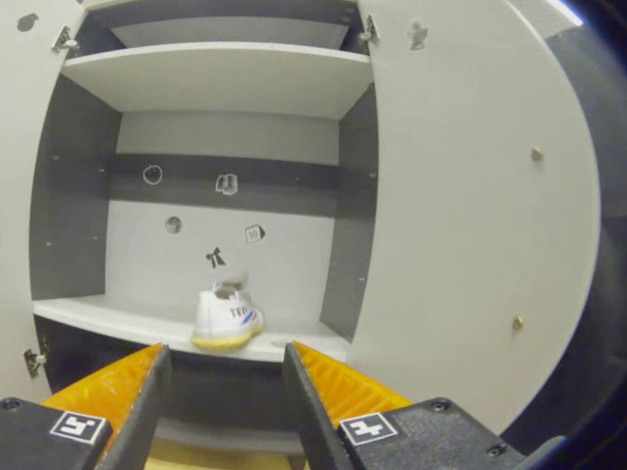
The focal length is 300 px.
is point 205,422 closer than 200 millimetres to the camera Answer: No.
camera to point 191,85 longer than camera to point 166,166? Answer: No.
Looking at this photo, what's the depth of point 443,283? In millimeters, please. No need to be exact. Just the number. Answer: 212
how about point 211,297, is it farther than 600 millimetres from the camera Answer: No.
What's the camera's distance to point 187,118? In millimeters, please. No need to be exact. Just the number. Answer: 536
